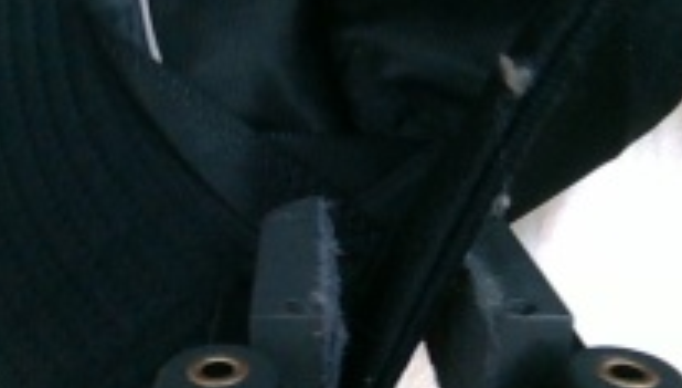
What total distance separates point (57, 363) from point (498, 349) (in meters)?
0.135

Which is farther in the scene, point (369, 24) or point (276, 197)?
point (369, 24)

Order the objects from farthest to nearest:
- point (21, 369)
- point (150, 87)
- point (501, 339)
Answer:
point (150, 87)
point (21, 369)
point (501, 339)

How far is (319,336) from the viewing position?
3.14 inches

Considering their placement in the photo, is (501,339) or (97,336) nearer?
(501,339)

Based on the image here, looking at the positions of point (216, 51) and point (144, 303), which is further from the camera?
point (216, 51)

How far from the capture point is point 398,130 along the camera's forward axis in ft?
0.678

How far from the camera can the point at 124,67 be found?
0.690 feet

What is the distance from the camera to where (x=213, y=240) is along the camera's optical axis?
0.623 ft

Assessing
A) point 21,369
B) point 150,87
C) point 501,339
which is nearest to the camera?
point 501,339

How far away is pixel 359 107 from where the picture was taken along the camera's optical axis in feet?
0.696

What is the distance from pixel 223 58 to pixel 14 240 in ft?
0.258

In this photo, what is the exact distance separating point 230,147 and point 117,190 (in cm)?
3.3

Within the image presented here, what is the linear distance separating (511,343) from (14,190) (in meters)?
0.162

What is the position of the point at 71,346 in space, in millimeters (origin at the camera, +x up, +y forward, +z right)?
(-39, 179, -69)

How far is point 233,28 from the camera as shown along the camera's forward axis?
217 millimetres

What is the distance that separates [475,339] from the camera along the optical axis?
8.3 cm

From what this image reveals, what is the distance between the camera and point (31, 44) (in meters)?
0.214

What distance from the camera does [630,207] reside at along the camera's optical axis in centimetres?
21.6

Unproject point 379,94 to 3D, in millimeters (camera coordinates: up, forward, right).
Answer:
(29, 212, 11)

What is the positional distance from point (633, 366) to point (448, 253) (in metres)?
0.024

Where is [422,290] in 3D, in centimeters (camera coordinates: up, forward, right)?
(-1.2, 8.9, 1.0)
